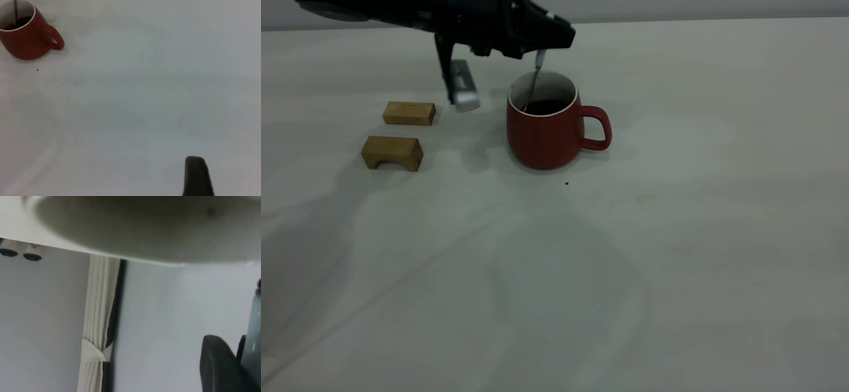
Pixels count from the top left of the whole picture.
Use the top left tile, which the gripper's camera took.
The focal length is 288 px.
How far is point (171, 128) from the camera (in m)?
0.509
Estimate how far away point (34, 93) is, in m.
0.551
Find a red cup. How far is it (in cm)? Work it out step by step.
Pixel: (26, 44)
Endpoints: (6, 49), (43, 16)
Size in the image = √((43 - 6)² + (49 - 16)²) = 50 px
Physical size ≈ 9.7 cm
Distance from the camera = focal length × physical size / size in the image = 288 × 9.7 / 50 = 55.9 cm
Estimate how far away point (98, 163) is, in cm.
48.3
